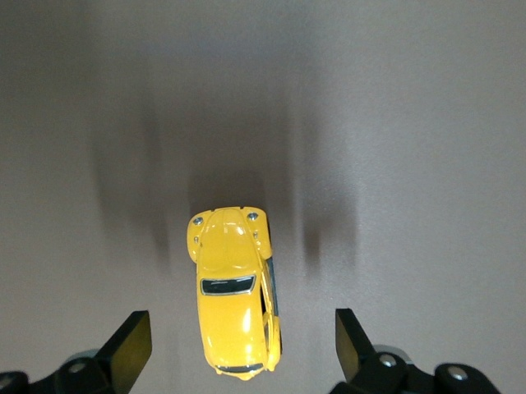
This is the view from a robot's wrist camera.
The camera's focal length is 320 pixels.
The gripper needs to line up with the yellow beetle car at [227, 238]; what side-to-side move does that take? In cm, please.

Left 0.9 centimetres.

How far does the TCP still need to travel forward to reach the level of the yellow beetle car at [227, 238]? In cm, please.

Approximately 0.8 centimetres.

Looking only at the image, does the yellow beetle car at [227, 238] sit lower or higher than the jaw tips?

Higher.

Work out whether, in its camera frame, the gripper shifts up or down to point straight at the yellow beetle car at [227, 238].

Up.

